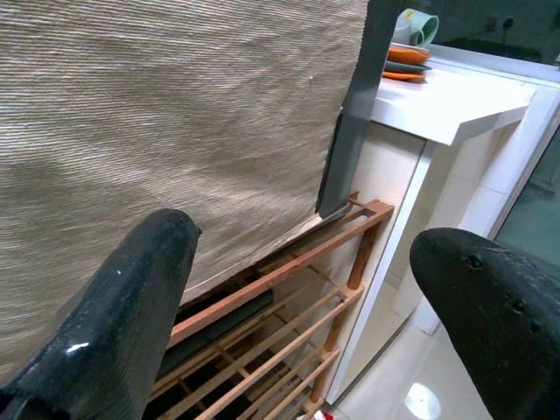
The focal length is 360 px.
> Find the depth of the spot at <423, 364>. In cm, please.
105.9
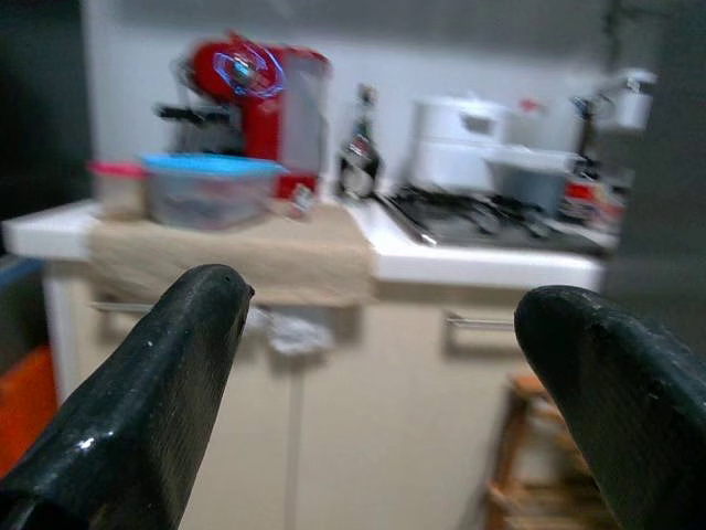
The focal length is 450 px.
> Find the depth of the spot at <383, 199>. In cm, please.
91.0
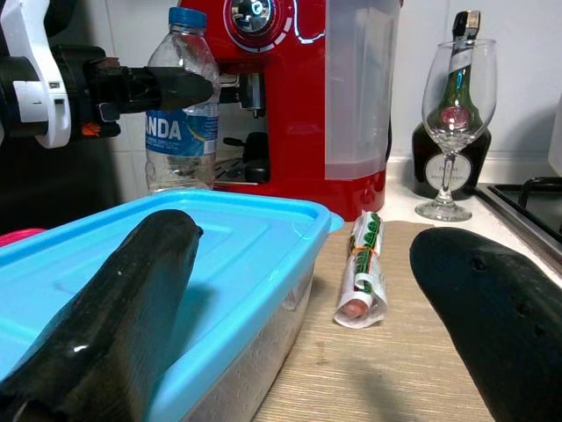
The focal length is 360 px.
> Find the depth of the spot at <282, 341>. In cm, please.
17.5
